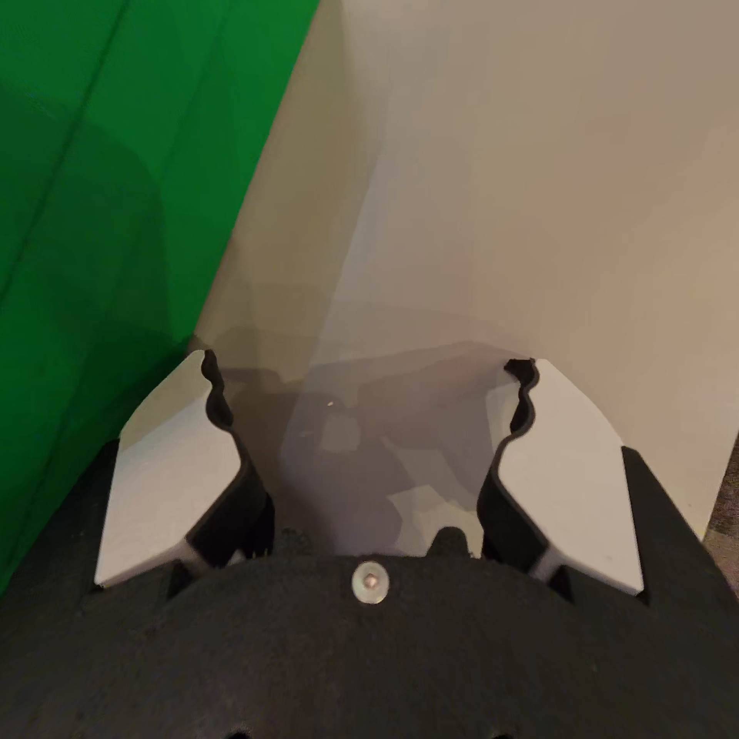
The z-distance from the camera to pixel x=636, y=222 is 140 mm.
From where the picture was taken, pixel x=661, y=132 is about 143 mm away.
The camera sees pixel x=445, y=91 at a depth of 146 mm.
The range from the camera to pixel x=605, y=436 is 82 mm.
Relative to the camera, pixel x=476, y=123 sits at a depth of 145 mm.
